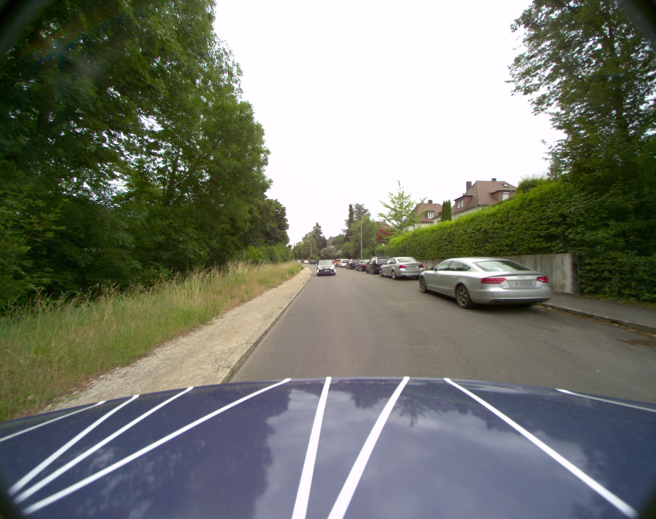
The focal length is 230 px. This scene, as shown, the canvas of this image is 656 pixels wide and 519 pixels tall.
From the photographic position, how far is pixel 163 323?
4416 millimetres

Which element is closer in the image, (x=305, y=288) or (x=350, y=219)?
(x=305, y=288)

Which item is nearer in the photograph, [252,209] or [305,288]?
[305,288]

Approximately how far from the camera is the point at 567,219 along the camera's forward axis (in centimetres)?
711

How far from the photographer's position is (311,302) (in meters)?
8.60

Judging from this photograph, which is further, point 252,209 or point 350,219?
point 350,219

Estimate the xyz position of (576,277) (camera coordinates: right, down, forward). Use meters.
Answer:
(7.54, 0.46, 7.03)

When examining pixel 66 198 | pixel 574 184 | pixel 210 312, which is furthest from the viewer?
pixel 66 198

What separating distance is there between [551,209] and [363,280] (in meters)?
10.1

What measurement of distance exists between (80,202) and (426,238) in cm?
1871

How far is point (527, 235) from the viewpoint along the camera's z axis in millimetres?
8513

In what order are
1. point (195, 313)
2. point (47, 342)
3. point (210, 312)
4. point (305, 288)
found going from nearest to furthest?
point (47, 342), point (195, 313), point (210, 312), point (305, 288)

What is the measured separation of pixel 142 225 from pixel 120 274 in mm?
2078

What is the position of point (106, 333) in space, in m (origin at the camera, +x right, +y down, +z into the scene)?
(-3.51, 1.11, 3.62)

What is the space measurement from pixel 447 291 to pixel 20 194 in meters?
9.68

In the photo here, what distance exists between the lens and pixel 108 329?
3768 mm

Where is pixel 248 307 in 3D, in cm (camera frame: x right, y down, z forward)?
(-263, 147, 746)

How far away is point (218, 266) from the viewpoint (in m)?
16.9

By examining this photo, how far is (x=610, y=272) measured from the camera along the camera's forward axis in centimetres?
619

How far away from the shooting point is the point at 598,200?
25.4 ft

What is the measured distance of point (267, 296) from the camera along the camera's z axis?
9.63m

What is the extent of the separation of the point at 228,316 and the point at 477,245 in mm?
11607

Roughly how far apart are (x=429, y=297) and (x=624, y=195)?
583 cm
